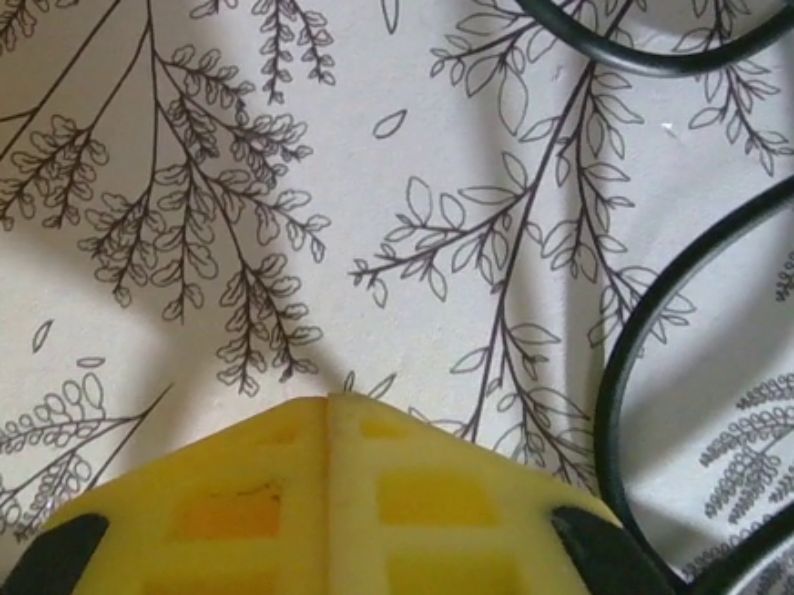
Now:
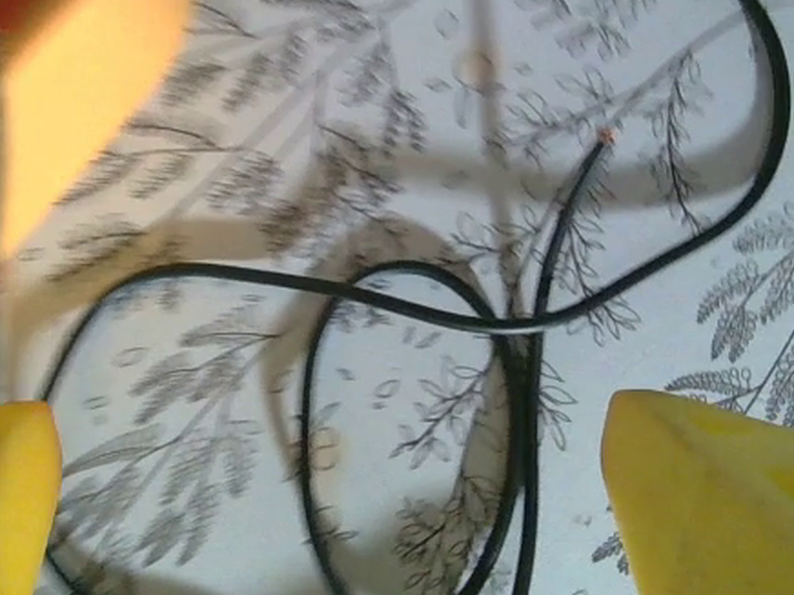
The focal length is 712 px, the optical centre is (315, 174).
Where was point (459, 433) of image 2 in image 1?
hidden
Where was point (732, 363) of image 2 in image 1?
out of view
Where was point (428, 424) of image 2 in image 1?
hidden
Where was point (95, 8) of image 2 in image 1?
out of view
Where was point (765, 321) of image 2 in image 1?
out of view
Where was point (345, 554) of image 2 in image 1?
out of view
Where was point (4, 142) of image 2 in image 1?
out of view
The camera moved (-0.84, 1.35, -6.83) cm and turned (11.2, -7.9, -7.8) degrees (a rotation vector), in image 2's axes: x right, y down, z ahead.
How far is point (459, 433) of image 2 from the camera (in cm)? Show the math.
In image 1: hidden, so can't triangulate
Depth by eye ≈ 15.3 cm
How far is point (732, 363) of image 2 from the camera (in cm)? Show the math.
In image 1: out of view, so can't triangulate
Depth by eye ≈ 14.9 cm
